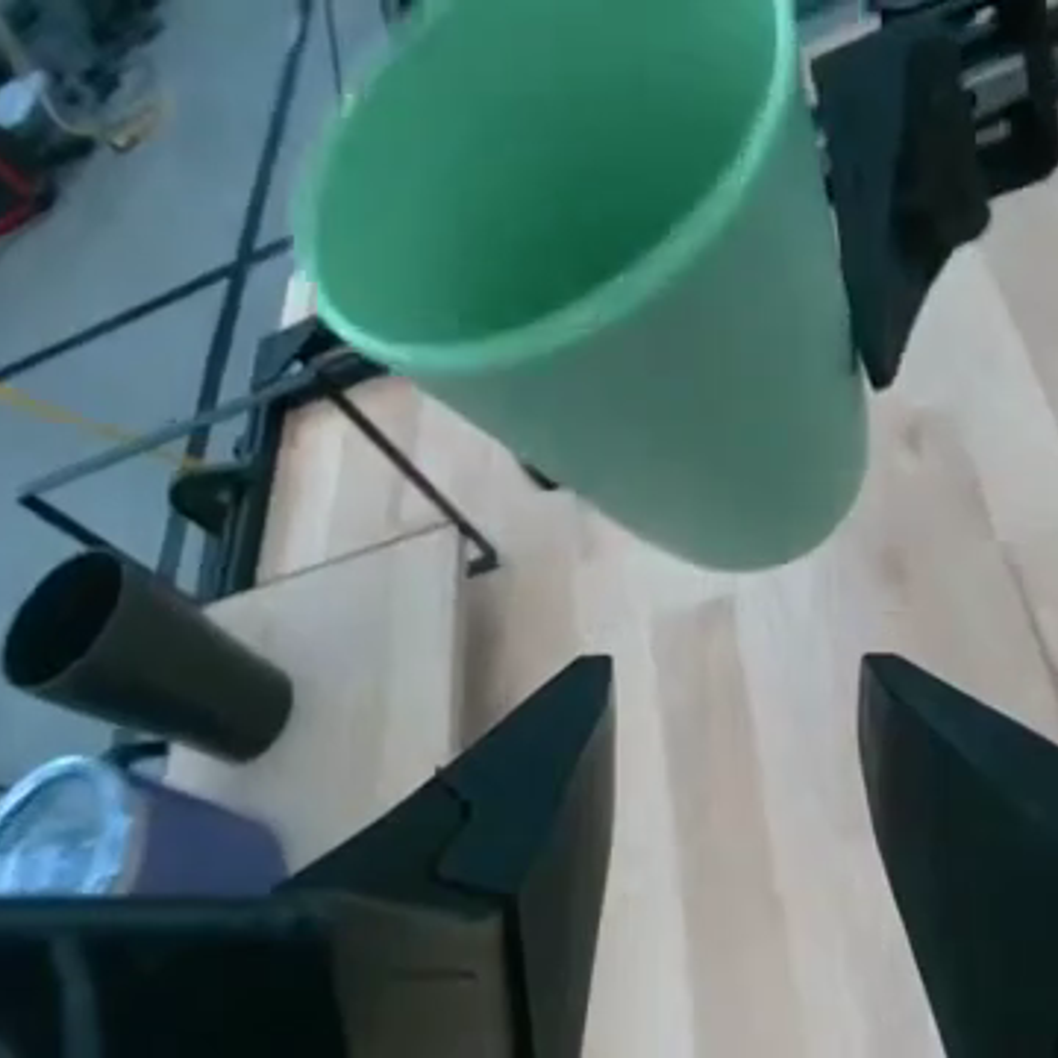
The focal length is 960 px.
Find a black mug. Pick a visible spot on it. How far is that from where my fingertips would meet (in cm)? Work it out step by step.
Where the fingertips would meet: at (741, 705), depth ≈ 11.0 cm
Black mug: at (121, 650), depth ≈ 43.8 cm
Forward = object depth − fingertip depth = 43.8 − 11.0 = 32.8 cm
Right of the fingertips ≈ -25.6 cm
Down from the fingertips ≈ 3.3 cm
Straight-line distance = √(forward² + right² + down²) = √(32.8² + (-25.6)² + 3.3²) = 41.7 cm
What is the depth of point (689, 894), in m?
0.444
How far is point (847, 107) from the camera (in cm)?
20.5
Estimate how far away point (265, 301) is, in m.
2.572
